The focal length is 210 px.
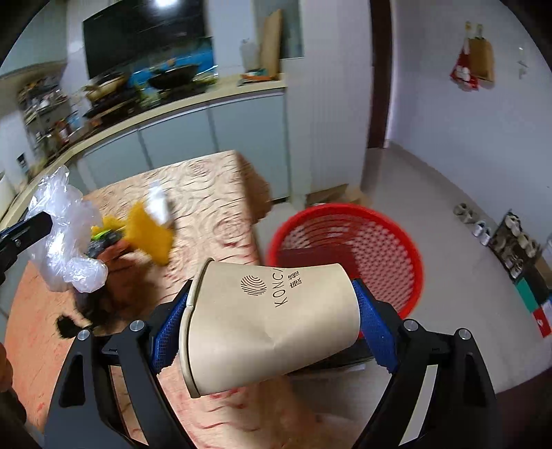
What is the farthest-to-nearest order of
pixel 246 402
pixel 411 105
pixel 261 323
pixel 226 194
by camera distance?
pixel 411 105, pixel 226 194, pixel 246 402, pixel 261 323

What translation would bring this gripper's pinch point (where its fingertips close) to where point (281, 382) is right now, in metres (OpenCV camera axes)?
(0.005, 0.100, 0.021)

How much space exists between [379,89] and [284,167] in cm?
143.8

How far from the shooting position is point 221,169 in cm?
42.7

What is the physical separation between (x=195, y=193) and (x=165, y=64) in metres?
1.34

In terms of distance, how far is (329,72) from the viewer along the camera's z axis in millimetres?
654

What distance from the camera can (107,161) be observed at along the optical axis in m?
0.82

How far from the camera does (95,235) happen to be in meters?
0.25

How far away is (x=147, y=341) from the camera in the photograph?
0.06 metres

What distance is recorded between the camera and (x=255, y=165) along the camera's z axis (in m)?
1.15

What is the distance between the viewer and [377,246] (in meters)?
0.32

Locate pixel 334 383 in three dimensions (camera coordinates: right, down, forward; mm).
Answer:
(238, 619, 647)

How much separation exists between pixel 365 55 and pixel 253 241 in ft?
3.02

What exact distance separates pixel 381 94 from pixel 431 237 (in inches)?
58.21

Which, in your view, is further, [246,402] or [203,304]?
[246,402]

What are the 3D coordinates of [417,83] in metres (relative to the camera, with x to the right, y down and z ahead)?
(1.318, -1.318, 1.269)

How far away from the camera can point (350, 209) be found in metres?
0.32

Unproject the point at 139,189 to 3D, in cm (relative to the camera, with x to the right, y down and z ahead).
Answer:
(-31.3, -8.8, 41.6)

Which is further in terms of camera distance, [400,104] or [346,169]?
[400,104]

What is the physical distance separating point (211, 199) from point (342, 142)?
0.77m

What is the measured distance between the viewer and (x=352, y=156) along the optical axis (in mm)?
971

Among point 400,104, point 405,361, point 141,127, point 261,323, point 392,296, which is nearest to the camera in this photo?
point 405,361

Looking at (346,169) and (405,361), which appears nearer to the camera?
(405,361)

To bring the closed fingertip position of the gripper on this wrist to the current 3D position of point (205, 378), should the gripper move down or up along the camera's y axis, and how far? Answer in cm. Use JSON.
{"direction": "down", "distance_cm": 2.6}

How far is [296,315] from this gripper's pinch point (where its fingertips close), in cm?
4.0

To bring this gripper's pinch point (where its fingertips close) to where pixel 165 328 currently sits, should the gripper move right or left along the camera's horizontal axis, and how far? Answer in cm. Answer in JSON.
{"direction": "left", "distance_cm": 4.5}

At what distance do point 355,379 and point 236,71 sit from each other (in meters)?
1.88
